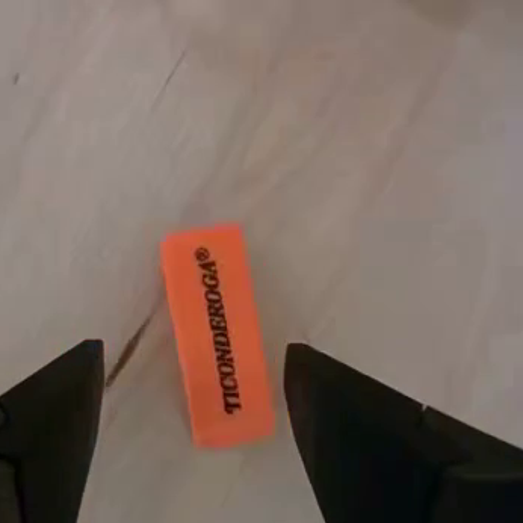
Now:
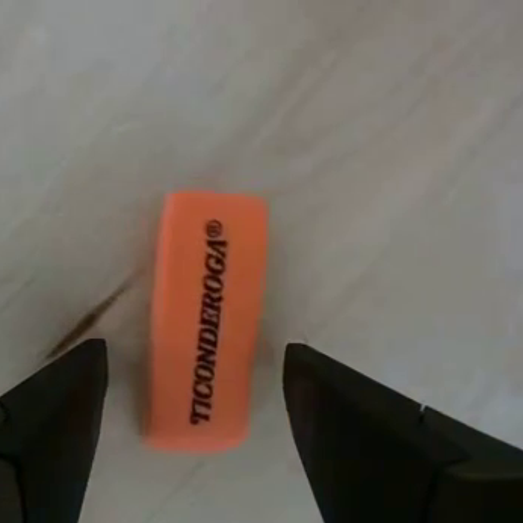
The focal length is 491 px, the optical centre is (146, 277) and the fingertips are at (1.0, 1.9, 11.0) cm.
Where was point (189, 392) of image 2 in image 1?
[218, 386]
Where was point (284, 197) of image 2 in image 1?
[253, 220]
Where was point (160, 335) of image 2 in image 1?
[181, 343]
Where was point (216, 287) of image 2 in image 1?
[216, 299]
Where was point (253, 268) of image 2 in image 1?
[242, 278]
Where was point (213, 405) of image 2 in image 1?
[241, 395]
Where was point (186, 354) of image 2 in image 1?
[207, 356]
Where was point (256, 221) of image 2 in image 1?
[235, 241]
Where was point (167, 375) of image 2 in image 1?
[195, 375]
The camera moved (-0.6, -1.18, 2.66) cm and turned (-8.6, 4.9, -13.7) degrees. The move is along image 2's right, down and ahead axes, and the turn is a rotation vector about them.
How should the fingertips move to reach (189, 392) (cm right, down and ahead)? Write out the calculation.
In image 1: (218, 386)
Lens distortion: small
Corrected for the turn = (218, 386) rotated by (8.6, -4.9, 13.7) degrees = (156, 319)
Disparity in y = 319 - 392 = -73 px
Pixels from centre = 319 - 277 = 42 px
Depth = (focal length · move down - pixels from centre · move ahead) / disparity = (491 · (-1.18) - 42 · 2.66) / (-73) = (-579.38 - 111.72) / (-73) = -691.1 / (-73) = 9.5 cm
Right of the camera = (x - centre x) · depth / focal length = (189 - 146) · 9.5 / 491 = 0.8 cm
Down from the camera = (y - centre y) · depth / focal length = (392 - 277) · 9.5 / 491 = 2.2 cm
From the fingertips = (right, down, depth) - fingertips = (0.8, 2.2, 9.5) - (1.0, 1.9, 11.0) = (-0.2, 0.3, -1.5) cm
Is that point where the fingertips would close? yes
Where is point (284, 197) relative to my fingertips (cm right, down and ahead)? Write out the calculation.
In image 1: (253, 220)
Lens distortion: small
Corrected for the turn = (253, 220) rotated by (8.6, -4.9, 13.7) degrees = (231, 168)
Disparity in x = 231 - 284 = -53 px
Pixels from centre = 231 - 146 = 85 px
Depth = (focal length · move right - pixels from centre · move ahead) / disparity = (491 · (-0.6) - 85 · 2.66) / (-53) = (-294.6 - 226.1) / (-53) = -520.7 / (-53) = 9.8 cm
Right of the camera = (x - centre x) · depth / focal length = (284 - 146) · 9.8 / 491 = 2.8 cm
Down from the camera = (y - centre y) · depth / focal length = (197 - 277) · 9.8 / 491 = -1.6 cm
From the fingertips = (right, down, depth) - fingertips = (2.8, -1.6, 9.8) - (1.0, 1.9, 11.0) = (1.8, -3.5, -1.2) cm
Is that point where the fingertips would close? no
